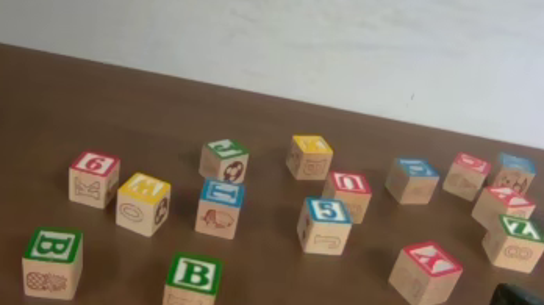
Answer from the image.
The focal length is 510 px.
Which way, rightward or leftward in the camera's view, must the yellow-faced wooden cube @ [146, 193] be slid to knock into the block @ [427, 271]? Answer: rightward
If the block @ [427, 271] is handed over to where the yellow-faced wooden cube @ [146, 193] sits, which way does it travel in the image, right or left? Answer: left
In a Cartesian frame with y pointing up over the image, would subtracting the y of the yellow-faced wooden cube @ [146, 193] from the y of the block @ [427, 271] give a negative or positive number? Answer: negative
